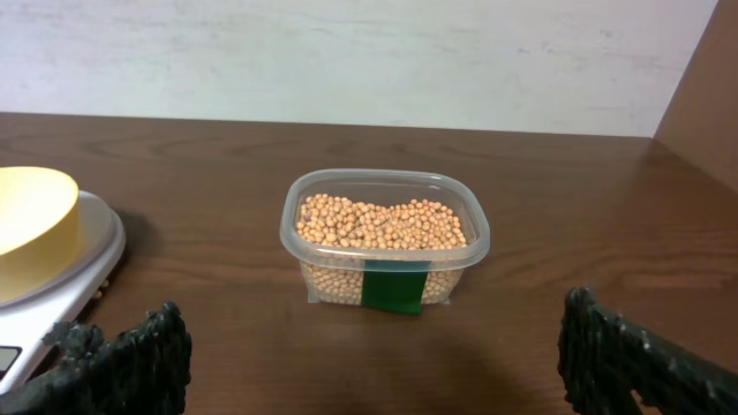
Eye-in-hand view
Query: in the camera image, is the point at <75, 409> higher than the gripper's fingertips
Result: no
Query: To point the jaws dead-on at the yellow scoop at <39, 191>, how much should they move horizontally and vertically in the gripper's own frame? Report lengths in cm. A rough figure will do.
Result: left: 25, down: 4
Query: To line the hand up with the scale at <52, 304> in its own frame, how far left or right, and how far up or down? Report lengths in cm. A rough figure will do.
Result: left: 22, down: 10
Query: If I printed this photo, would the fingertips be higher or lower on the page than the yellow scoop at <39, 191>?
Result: lower
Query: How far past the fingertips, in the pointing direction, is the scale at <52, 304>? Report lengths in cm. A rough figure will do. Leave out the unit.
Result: 14
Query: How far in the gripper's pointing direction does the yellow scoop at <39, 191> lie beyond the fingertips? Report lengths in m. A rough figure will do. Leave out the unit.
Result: 0.19
